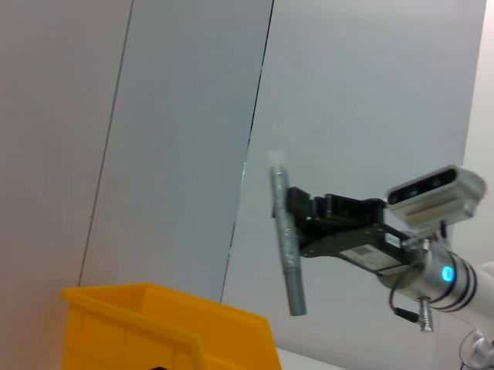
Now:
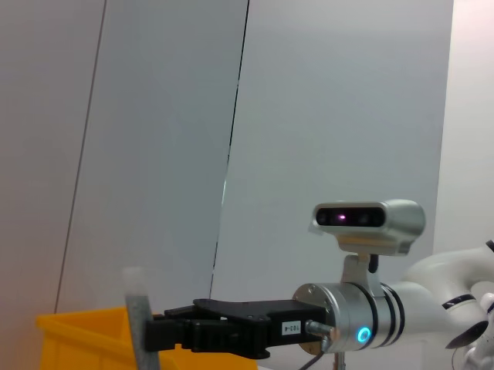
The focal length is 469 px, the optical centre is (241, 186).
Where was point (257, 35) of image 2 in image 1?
[284, 18]
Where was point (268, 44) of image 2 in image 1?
[294, 27]
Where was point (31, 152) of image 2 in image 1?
[61, 128]
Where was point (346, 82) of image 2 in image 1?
[372, 69]
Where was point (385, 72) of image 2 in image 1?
[413, 61]
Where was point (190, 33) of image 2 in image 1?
[218, 14]
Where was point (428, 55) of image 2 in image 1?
[458, 45]
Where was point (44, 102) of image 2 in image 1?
[75, 78]
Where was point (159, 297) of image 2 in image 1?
[177, 275]
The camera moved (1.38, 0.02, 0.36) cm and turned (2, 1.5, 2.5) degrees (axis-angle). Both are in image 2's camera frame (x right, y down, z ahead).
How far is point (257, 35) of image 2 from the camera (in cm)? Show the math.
Match in image 1: (284, 18)
Lens distortion: small
Without the rotation = (284, 18) rotated by (-2, -1.5, -2.5) degrees = (264, 35)
Parallax in x = 264 − 257 = 7 px, too small to triangulate
Estimated depth ≈ 98.8 cm
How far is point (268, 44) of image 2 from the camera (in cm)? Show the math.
Match in image 1: (294, 27)
Lens distortion: small
Without the rotation = (294, 27) rotated by (-2, -1.5, -2.5) degrees = (275, 44)
Parallax in x = 275 − 268 = 7 px, too small to triangulate
Estimated depth ≈ 97.8 cm
